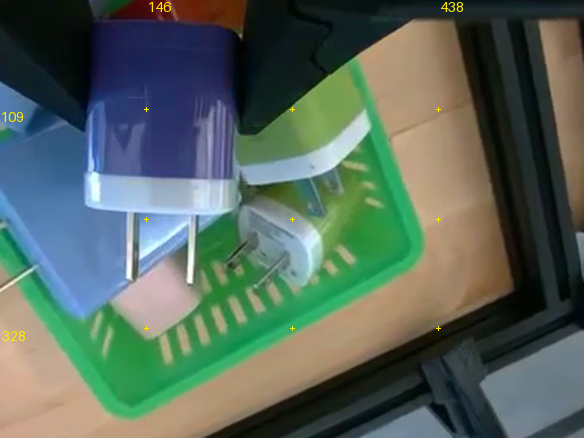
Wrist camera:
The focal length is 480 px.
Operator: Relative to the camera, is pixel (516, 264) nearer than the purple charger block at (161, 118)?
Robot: No.
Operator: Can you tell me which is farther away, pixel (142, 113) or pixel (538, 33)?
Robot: Pixel (538, 33).
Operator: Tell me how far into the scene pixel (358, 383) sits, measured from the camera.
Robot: 9.3 inches.
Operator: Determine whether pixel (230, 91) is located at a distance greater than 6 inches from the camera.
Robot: No.
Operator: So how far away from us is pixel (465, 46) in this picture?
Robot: 8.1 inches.
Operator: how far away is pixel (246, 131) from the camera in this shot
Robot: 4.1 inches.
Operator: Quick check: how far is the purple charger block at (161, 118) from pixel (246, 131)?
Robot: 0.9 inches.
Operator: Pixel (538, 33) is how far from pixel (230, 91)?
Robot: 6.3 inches.
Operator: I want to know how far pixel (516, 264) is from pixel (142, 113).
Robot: 8.3 inches.
